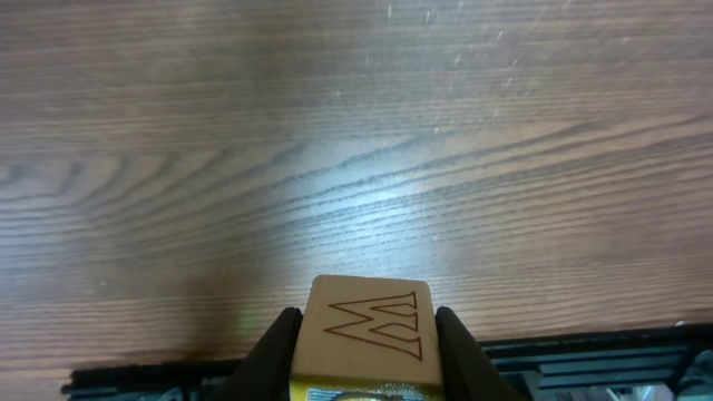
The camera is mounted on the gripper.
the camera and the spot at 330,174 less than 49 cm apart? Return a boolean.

true

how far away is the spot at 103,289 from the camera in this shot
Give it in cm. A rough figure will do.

28 cm

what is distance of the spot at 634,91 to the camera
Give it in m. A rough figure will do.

0.21 m

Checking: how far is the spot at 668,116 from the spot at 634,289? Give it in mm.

154 mm

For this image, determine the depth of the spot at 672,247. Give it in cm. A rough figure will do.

28 cm

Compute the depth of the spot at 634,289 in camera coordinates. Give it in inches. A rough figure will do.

12 in

